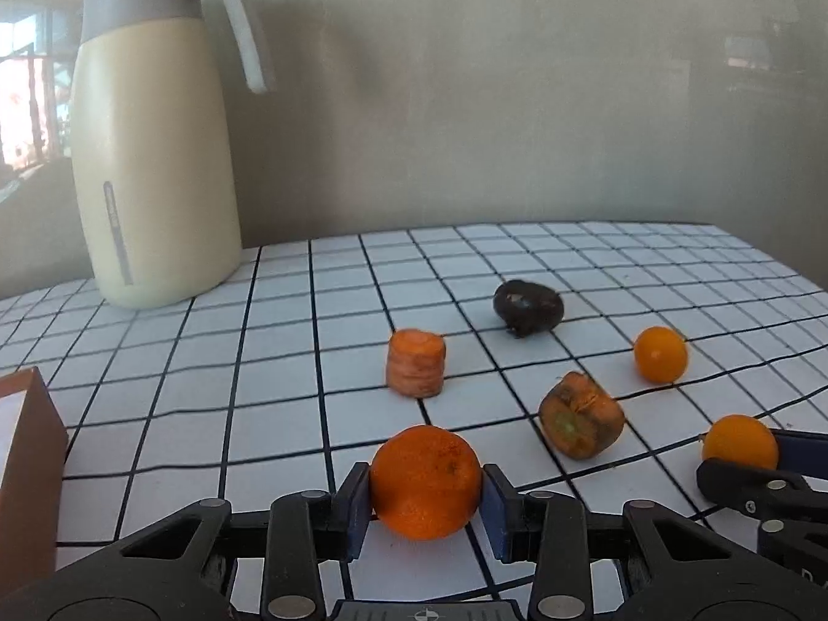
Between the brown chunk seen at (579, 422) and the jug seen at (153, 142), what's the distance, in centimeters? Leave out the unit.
31.4
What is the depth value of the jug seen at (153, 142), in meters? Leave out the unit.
0.249
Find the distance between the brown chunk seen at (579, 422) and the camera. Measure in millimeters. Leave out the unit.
178
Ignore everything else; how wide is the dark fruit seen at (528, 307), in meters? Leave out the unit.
0.040
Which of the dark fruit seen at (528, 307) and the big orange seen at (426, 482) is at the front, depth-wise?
big orange
